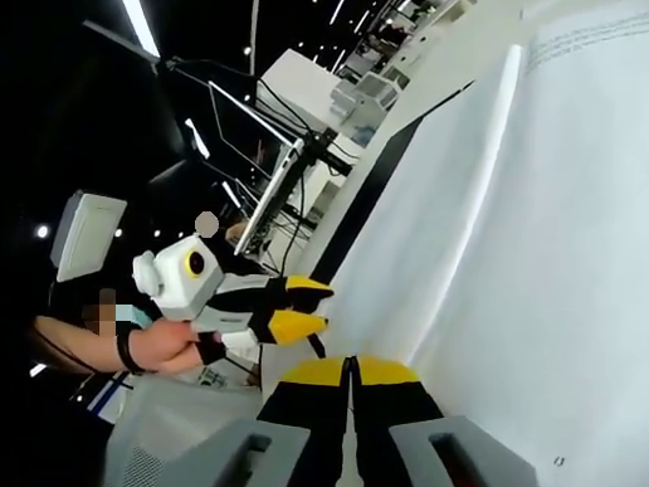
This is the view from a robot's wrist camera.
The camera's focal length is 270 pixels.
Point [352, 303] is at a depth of 20.2 centimetres.
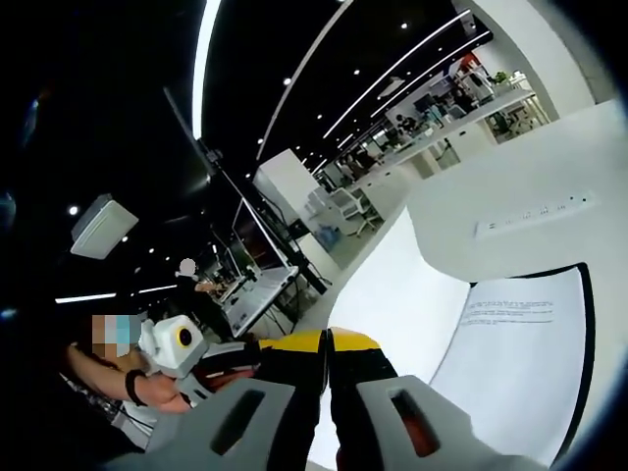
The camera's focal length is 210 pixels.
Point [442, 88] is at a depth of 312.1 centimetres.
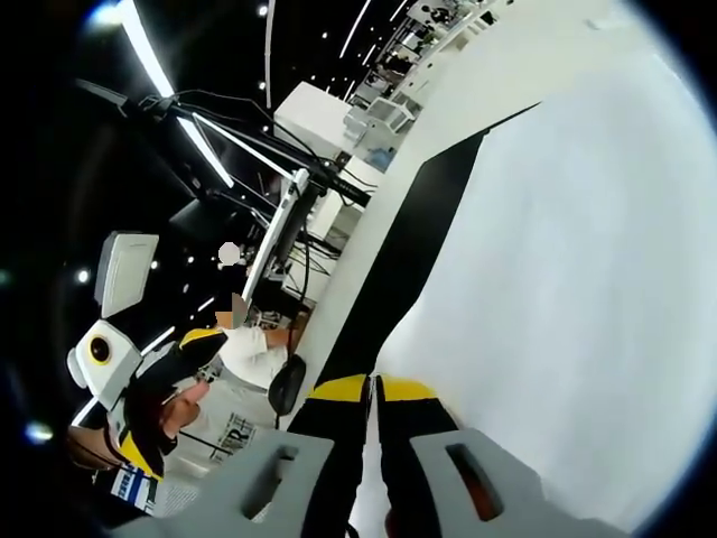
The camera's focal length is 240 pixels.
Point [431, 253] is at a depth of 15.3 centimetres.
